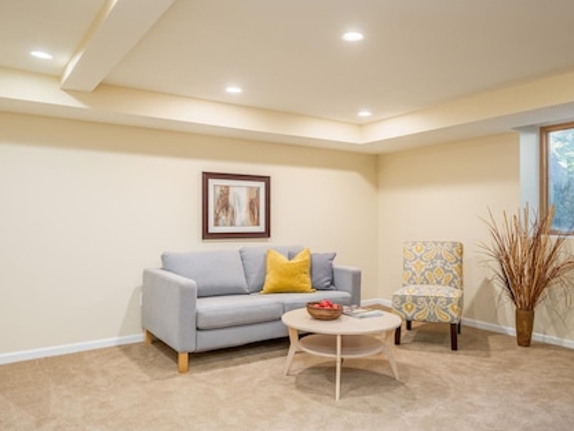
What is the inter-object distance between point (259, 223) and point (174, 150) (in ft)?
3.97

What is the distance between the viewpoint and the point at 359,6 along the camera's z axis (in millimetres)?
2480

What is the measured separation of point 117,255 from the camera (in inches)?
176

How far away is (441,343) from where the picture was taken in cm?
431

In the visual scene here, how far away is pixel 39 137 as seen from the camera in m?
4.12

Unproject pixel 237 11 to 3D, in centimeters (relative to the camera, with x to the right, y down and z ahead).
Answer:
(-27, -112, 260)

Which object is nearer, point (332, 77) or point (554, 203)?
point (332, 77)

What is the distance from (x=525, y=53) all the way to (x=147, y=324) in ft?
12.2

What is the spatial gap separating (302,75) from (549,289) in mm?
3071

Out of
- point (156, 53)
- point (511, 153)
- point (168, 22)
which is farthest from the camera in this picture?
point (511, 153)

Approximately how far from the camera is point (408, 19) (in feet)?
8.61

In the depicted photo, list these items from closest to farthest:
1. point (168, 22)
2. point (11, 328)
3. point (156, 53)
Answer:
point (168, 22)
point (156, 53)
point (11, 328)

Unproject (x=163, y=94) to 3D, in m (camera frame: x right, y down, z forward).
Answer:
(-1.10, -1.09, 4.27)

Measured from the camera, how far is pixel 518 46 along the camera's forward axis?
116 inches

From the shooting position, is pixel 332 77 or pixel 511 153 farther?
pixel 511 153

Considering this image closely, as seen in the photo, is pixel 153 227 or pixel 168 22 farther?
pixel 153 227

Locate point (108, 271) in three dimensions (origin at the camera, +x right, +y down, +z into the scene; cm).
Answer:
(-165, 52, 442)

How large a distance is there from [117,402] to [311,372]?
1366 mm

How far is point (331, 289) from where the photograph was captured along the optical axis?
15.4 ft

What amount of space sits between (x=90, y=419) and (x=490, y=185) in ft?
13.8

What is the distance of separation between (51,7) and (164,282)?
2.13 metres

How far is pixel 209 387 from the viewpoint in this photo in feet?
10.8

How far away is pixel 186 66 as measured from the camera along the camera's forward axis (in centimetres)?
353
